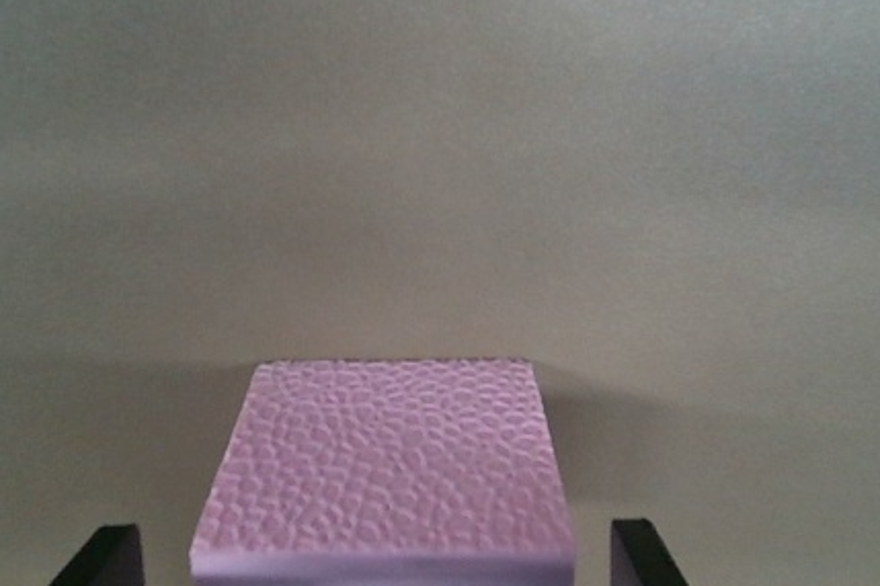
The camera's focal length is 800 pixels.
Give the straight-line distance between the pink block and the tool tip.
about 2.0 in

